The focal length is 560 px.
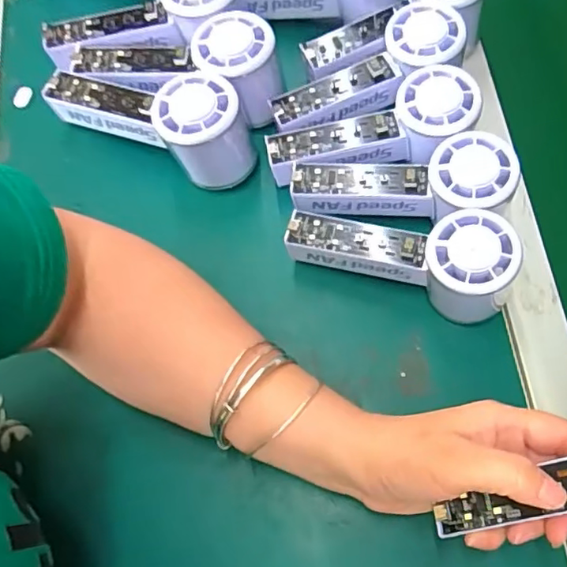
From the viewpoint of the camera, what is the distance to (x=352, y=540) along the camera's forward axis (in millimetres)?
321

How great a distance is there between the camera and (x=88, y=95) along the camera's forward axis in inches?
17.52

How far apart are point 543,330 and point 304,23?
1.053ft

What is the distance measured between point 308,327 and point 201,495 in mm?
129

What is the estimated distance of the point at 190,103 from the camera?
40.2cm

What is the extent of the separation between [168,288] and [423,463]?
0.570 feet

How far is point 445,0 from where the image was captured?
423 millimetres

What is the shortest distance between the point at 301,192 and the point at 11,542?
0.260 m

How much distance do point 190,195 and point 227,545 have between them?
0.248m

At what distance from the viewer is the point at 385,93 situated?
1.391 ft

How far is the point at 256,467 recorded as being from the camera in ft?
1.128

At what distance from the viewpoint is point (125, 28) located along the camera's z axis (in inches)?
18.37

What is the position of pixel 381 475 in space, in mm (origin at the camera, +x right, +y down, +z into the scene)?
(52, 99, 273)

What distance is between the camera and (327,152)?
405 millimetres

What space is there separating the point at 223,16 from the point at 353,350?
0.251 meters

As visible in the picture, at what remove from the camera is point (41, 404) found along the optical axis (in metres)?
0.380

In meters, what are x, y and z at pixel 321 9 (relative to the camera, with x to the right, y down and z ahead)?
(0.038, -0.216, 0.479)

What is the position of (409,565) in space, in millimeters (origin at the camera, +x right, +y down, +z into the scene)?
(77, 170, 310)
